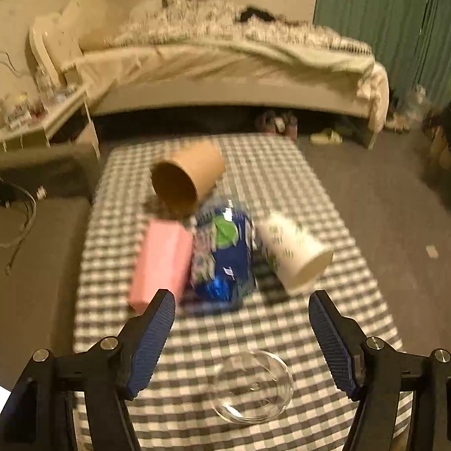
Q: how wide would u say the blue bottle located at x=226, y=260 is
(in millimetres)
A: Somewhere near 66 mm.
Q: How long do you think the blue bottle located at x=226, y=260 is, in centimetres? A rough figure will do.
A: Approximately 13 cm.
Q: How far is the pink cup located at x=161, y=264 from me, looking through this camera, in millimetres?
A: Close to 251 mm.
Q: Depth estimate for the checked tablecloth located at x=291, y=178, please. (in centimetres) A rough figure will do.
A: It's 44 cm away.
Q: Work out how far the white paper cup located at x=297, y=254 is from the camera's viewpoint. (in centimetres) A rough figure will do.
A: I'd estimate 26 cm.
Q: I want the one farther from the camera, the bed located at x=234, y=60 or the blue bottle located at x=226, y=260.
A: I'd go with the bed.
